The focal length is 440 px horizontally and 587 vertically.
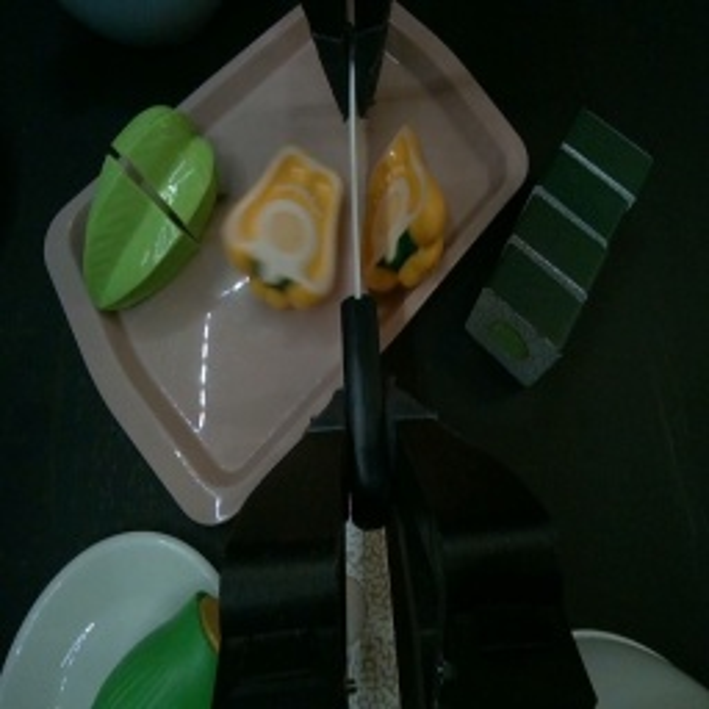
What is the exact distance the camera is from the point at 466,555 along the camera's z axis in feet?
0.235

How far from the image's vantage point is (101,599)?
0.595ft

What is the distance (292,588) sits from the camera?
6.9cm

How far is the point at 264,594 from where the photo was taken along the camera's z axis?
0.069 m

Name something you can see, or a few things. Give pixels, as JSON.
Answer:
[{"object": "pale bowl", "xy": [114, 624]}, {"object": "pale tray", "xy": [164, 416]}, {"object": "thin knife", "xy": [355, 195]}]

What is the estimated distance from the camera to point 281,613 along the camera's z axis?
6.9cm

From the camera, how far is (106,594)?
0.596 ft
